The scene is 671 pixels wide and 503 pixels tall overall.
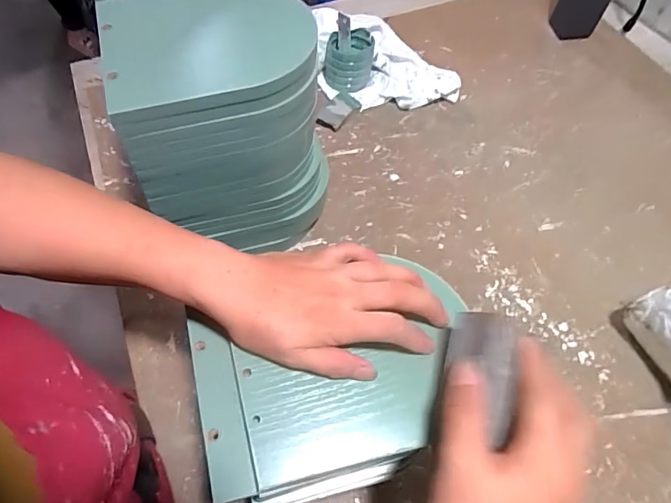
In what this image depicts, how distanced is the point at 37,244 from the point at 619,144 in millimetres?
702

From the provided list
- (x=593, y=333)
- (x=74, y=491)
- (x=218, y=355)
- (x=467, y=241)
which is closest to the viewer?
(x=74, y=491)

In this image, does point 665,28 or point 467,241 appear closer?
point 467,241

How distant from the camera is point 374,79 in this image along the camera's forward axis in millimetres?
687

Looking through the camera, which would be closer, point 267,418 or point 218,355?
point 267,418

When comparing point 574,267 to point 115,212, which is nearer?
point 115,212

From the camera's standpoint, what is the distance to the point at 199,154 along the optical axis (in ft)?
1.205

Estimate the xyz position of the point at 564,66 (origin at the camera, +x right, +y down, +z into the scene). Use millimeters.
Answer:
(347, -285, 752)

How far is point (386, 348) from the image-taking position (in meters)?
0.312

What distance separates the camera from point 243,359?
0.308 metres

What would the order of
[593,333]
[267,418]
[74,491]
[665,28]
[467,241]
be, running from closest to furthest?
[74,491]
[267,418]
[593,333]
[467,241]
[665,28]

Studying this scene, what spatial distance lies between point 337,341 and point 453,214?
1.078 ft

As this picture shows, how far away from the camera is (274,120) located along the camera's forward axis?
14.42 inches

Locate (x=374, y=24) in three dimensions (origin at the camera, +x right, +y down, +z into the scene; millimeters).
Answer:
(54, -336, 691)

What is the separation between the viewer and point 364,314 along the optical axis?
0.302m

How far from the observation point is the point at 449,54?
2.449 feet

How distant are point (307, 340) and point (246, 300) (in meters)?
0.047

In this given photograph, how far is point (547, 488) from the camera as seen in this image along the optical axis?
0.762 feet

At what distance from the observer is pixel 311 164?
46.4cm

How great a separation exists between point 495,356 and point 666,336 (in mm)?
266

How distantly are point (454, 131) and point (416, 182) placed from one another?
113mm

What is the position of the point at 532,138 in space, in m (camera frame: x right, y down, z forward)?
(0.262, -0.152, 0.651)

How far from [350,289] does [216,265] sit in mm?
92
